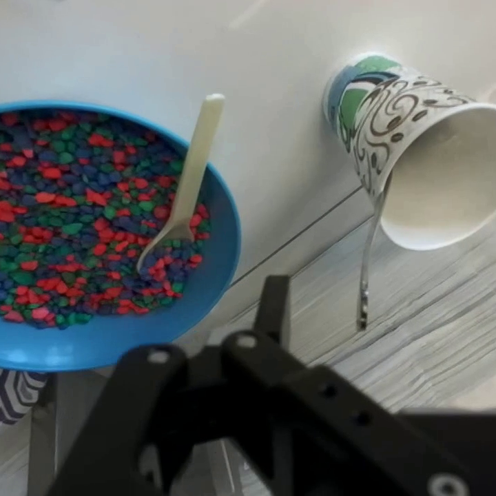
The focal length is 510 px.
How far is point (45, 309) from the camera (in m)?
0.307
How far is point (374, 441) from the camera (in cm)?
7.8
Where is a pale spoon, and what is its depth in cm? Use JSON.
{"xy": [191, 173], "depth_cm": 25.0}
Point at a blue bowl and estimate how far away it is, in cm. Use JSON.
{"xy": [47, 355], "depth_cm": 30.6}
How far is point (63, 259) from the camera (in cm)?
30.8
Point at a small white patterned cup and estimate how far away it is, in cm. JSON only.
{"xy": [388, 114], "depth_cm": 25.9}
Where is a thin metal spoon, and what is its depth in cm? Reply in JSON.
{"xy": [366, 269], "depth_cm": 37.2}
